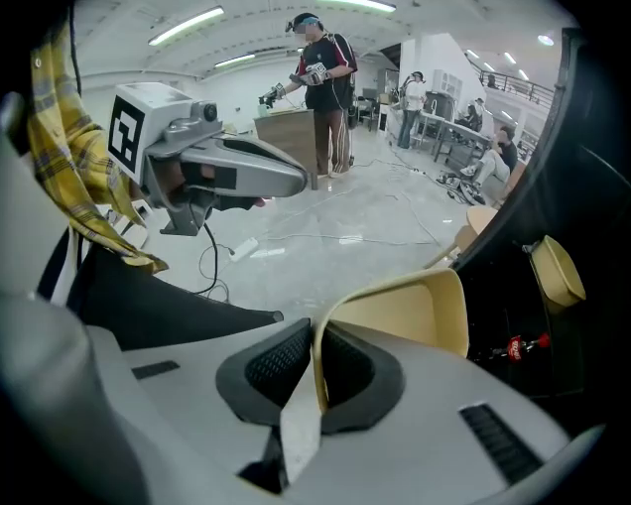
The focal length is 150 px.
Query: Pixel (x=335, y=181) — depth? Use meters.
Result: 1.574 m.
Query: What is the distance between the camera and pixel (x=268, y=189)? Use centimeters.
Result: 10.9 cm.
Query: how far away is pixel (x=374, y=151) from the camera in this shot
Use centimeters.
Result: 215.4 cm.
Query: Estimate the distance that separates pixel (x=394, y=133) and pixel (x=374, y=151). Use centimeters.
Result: 118.8 cm.
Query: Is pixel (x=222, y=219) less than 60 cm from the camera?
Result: No.
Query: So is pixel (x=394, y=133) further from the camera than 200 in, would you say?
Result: No.
